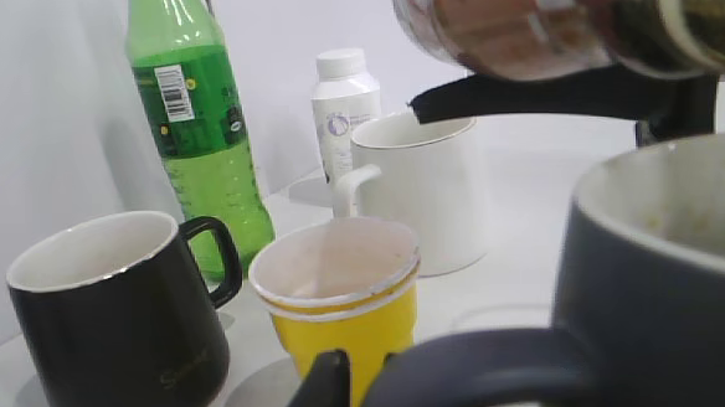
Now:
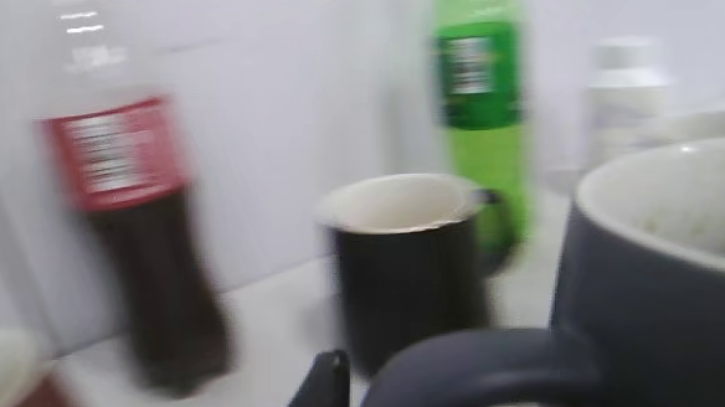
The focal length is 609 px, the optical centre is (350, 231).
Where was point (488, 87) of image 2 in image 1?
[203, 112]
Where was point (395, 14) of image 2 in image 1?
[101, 43]
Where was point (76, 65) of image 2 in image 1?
out of view
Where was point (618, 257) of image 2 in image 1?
on the gripper
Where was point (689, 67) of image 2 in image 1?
[418, 68]
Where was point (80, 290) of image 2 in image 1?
out of view
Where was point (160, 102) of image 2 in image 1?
out of view
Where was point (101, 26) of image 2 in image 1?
out of view
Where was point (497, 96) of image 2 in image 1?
[214, 119]
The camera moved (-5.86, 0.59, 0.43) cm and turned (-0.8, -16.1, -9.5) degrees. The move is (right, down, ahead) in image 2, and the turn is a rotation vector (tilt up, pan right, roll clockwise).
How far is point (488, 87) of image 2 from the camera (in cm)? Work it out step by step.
Match in image 1: (203, 112)
Lens distortion: small
With the camera's turn undone = (203, 112) rotated by (0.8, 16.1, 9.5) degrees = (398, 98)
Parallax in x = 398 - 488 = -90 px
Pixels from centre = 398 - 350 = 48 px
Depth = (focal length × move right - pixels from centre × move ahead) / parallax = (609 × (-5.86) - 48 × 0.43) / (-90) = (-3568.74 - 20.64) / (-90) = -3589.38 / (-90) = 39.9 cm
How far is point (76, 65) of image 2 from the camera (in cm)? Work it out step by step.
Match in image 1: out of view, so can't triangulate
Depth ≈ 27.4 cm
